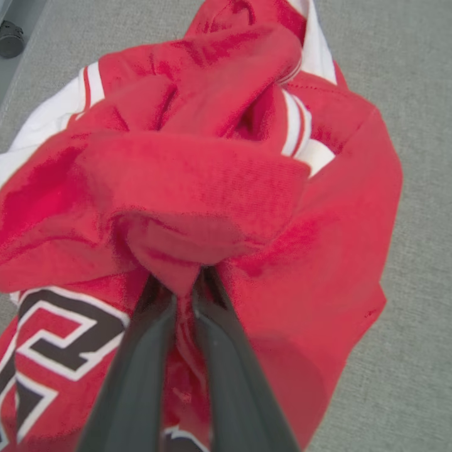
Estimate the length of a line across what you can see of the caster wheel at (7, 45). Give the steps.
Physical size: about 6.6 cm
Edges: (1, 56), (18, 27)
Apparent size = sqrt((18 - 1)^2 + (56 - 27)^2) = 34 px
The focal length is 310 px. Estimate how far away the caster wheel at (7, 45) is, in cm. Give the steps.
Distance = focal length * physical size / apparent size = 310 * 6.6 / 34 = 60.2 cm
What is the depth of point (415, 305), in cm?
17.0
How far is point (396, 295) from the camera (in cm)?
17.1
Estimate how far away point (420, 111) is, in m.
0.189
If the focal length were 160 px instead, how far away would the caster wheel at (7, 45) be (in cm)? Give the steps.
Distance = focal length * physical size / apparent size = 160 * 6.6 / 34 = 31.1 cm
